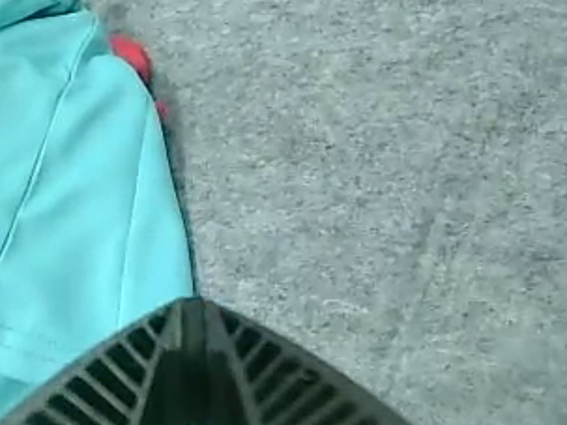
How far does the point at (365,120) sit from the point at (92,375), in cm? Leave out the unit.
25.3
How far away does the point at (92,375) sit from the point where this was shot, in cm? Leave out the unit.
11.4
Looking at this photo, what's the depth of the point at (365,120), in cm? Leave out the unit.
35.2
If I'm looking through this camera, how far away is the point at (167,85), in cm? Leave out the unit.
38.8
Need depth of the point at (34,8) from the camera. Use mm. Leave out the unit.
371
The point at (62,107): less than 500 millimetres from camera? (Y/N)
Y
